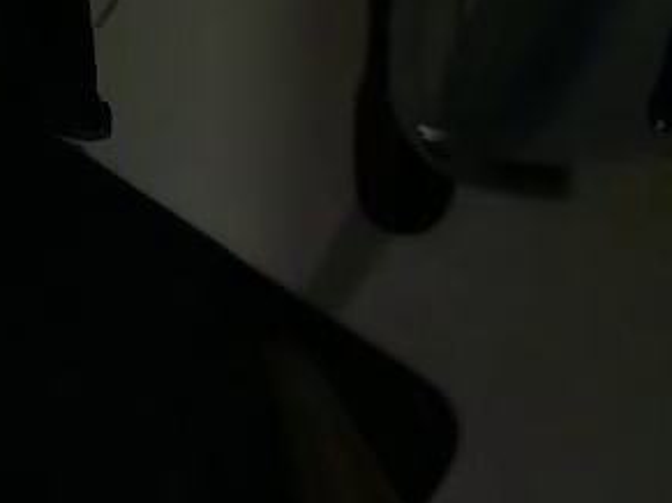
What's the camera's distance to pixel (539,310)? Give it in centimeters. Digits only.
65.5
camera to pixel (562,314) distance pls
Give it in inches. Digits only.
25.8
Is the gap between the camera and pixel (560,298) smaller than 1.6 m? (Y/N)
Y
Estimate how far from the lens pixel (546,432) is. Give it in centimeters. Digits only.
65.9
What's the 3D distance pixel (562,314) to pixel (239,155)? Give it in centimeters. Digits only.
25.6
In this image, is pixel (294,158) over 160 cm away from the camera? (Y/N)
N
